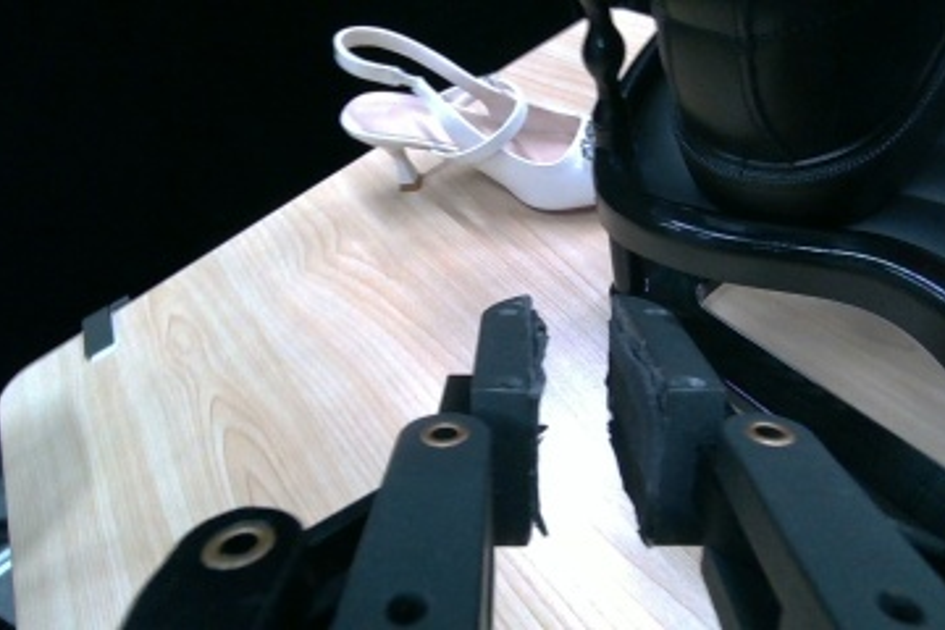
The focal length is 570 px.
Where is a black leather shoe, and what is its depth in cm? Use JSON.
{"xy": [812, 80], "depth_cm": 13.7}
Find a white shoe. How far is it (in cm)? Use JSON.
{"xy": [534, 171], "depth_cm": 35.4}
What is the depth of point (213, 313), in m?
0.396
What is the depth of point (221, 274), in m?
0.423
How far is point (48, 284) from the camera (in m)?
0.670
